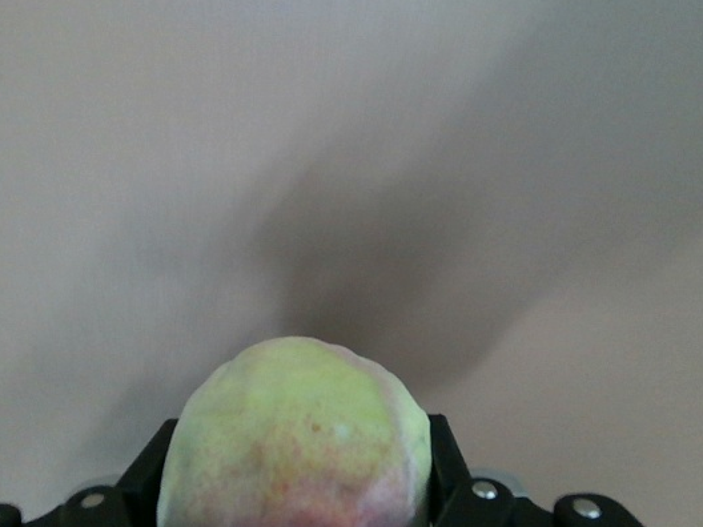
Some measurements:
| camera depth of the spot at pixel (103, 161) | 19 cm |
| farther from camera (the spot at pixel (312, 125) vs the spot at pixel (79, 342)) | The spot at pixel (79, 342) |
| the spot at pixel (654, 21) or the spot at pixel (336, 434) nearer camera | The spot at pixel (336, 434) |
| the spot at pixel (527, 113) camera range | 18 cm |
| the spot at pixel (47, 186) distance from viewpoint | 19 cm |
